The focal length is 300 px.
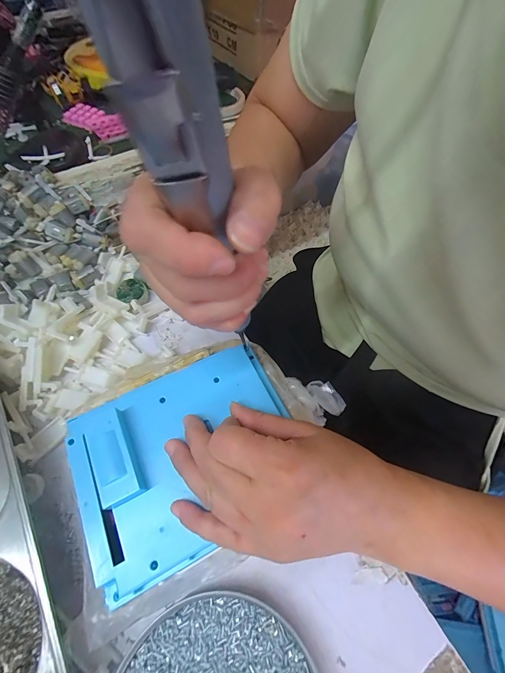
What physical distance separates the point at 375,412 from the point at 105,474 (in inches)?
12.55

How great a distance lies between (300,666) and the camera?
0.201m

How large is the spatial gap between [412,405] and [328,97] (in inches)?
13.52

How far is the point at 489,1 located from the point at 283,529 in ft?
0.893

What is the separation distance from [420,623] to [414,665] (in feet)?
0.083

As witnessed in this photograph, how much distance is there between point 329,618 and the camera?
0.736 ft

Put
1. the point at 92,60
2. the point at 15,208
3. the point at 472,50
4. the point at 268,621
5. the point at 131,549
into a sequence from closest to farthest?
the point at 472,50, the point at 131,549, the point at 268,621, the point at 15,208, the point at 92,60

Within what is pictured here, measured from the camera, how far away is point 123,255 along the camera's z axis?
36.5 centimetres

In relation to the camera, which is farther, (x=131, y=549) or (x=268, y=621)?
(x=268, y=621)

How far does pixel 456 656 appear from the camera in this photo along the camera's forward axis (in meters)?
0.216

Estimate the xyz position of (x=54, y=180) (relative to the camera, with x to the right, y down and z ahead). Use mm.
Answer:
(-262, -206, 395)

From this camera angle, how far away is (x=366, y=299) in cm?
27.4

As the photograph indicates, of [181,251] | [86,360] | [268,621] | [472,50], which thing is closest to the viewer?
[181,251]

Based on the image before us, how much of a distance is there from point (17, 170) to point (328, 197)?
35.79 inches

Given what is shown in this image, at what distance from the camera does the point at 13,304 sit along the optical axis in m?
0.296

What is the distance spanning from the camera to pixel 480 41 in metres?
0.143

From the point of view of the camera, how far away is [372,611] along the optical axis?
0.227 metres

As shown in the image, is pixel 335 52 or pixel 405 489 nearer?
pixel 405 489

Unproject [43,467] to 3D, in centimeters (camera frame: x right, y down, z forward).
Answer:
(-18.0, 11.3, 25.9)

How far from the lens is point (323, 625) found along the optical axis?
0.222 metres

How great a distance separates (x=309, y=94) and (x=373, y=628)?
0.421 m

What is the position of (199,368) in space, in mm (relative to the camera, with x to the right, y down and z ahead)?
(-44, 27, 248)
